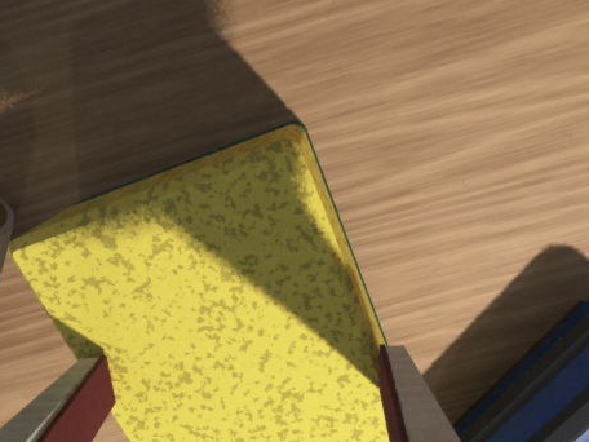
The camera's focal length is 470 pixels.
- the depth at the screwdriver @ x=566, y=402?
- 109 millimeters
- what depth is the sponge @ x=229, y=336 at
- 100 millimeters
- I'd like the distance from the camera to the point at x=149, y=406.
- 107 millimeters
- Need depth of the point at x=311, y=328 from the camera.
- 98 millimeters
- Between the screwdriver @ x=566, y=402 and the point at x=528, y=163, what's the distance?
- 59 millimeters
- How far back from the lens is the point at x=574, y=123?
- 111 millimeters
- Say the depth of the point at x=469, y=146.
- 114 millimeters
